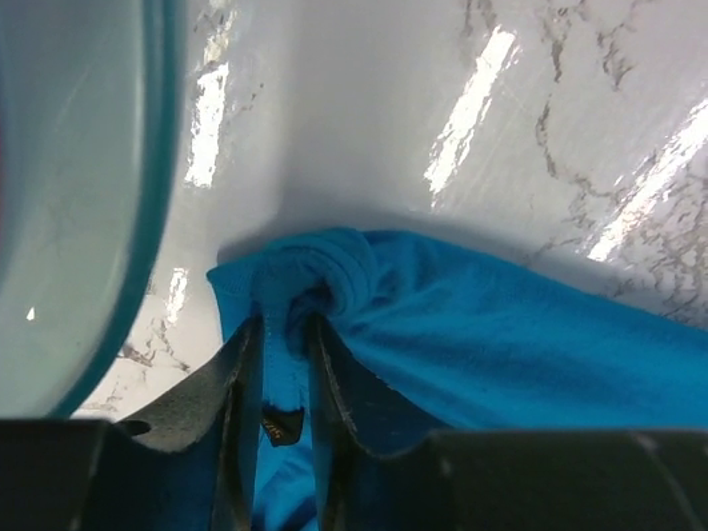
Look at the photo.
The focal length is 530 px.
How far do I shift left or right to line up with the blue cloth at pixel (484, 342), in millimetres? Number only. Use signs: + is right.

+56

